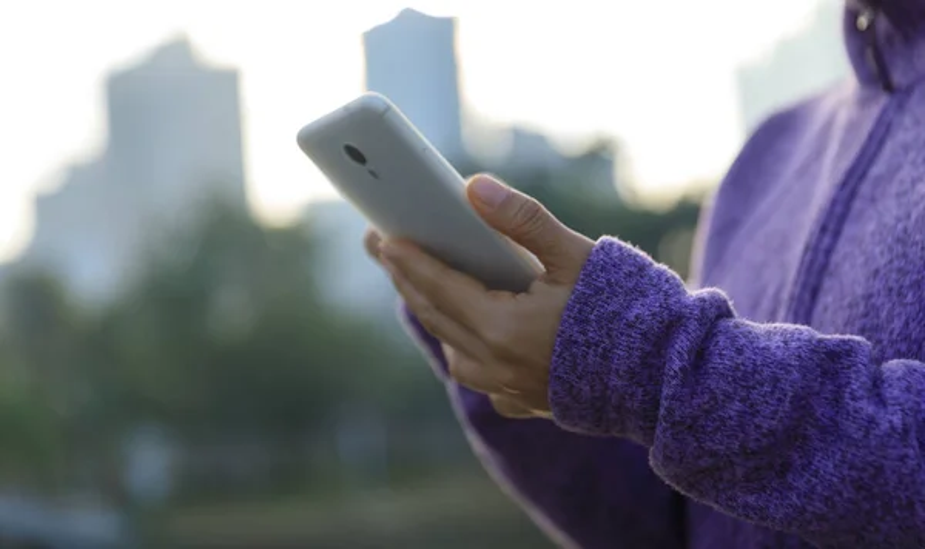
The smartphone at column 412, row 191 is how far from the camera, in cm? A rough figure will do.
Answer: 86cm
